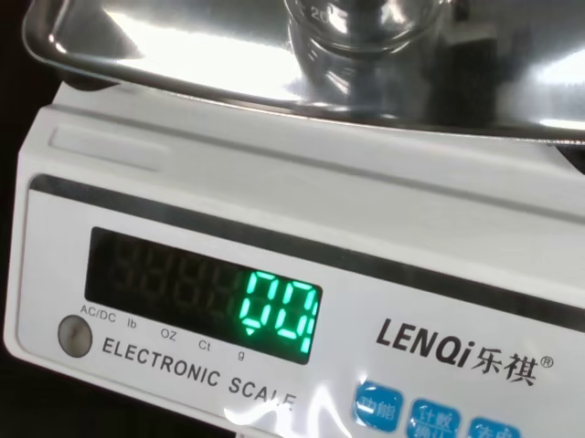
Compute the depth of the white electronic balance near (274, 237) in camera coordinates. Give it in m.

Close to 0.166 meters.

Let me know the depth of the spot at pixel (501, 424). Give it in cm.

The depth is 15.4 centimeters.

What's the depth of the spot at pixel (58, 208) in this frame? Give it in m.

Maybe 0.182 meters.

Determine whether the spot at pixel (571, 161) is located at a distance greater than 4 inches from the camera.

Yes.

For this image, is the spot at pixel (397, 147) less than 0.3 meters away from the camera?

Yes.

